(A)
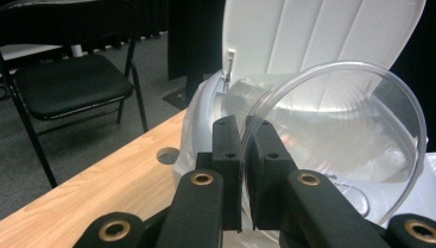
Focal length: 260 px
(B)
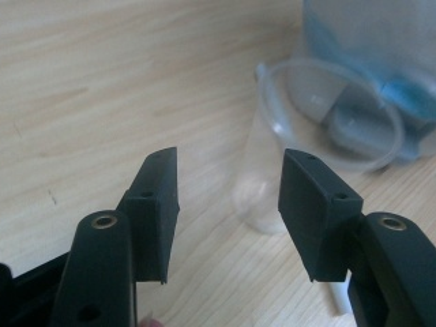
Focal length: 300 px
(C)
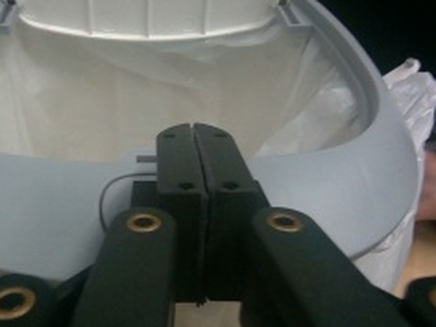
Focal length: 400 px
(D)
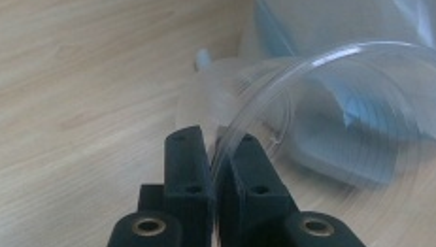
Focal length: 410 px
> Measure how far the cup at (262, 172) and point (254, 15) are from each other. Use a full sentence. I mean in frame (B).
The actual distance between the cup at (262, 172) and point (254, 15) is close to 0.238 metres.
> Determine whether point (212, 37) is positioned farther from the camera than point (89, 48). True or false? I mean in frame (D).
True.
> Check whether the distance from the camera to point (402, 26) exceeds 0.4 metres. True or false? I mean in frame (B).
False.
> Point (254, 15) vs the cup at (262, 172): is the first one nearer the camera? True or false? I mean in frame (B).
False.
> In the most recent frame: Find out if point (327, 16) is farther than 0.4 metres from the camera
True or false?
False.
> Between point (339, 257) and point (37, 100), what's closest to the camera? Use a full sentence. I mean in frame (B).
Between point (339, 257) and point (37, 100), the lens is nearest to point (339, 257).
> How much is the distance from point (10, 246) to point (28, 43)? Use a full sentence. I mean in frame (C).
From point (10, 246) to point (28, 43) it is 0.162 metres.
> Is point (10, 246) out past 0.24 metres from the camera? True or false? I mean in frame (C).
False.
